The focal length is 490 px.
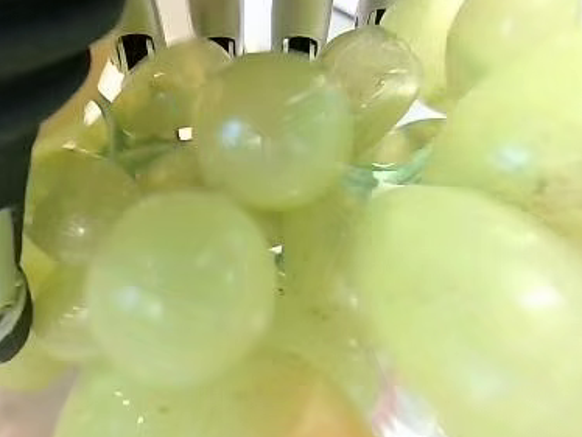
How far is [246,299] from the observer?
81 millimetres

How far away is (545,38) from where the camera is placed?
10.8 cm

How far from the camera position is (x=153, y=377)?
3.22 inches

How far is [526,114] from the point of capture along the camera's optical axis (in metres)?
0.094

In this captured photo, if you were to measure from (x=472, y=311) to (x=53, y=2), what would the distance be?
7.3 centimetres

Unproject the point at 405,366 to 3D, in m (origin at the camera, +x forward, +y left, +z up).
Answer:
(0.088, -0.020, -0.025)

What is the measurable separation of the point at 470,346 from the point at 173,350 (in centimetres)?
4.6

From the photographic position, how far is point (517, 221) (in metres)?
0.083

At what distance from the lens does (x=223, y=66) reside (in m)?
0.103

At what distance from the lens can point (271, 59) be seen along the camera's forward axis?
0.095 meters

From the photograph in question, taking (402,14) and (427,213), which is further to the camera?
(402,14)

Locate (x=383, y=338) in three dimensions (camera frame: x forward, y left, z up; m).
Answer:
(0.090, -0.016, -0.021)

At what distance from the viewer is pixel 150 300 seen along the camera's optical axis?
78 millimetres

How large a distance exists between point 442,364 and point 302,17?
108 millimetres

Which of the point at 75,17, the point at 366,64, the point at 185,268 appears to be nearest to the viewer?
the point at 75,17

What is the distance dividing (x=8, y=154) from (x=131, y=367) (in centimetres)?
4.0

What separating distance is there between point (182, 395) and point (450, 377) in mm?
46

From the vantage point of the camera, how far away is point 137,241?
0.265ft

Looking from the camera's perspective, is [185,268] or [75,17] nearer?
[75,17]

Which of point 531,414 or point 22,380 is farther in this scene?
point 22,380

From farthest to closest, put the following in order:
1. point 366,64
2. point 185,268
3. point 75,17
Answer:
point 366,64 → point 185,268 → point 75,17

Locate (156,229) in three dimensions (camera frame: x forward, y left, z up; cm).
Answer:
(8.1, 2.3, -0.2)
